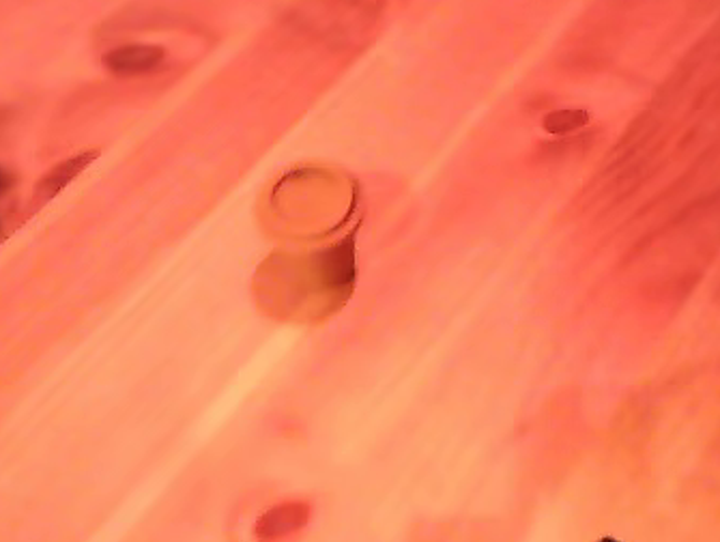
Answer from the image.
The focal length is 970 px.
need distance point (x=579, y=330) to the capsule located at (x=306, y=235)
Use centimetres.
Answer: approximately 8 centimetres
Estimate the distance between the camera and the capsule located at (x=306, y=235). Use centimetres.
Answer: approximately 26 centimetres
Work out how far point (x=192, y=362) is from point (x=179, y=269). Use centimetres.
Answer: approximately 3 centimetres
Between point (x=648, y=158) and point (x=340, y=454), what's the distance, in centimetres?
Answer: approximately 14 centimetres
